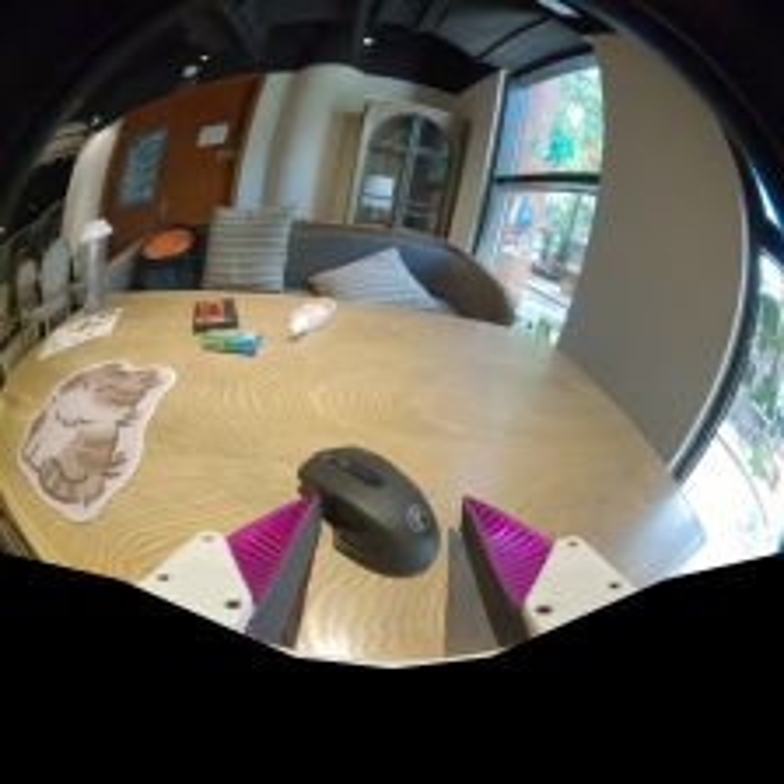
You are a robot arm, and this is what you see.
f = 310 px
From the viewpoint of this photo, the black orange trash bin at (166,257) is 0.97 m away.
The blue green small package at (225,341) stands 0.02 m high.
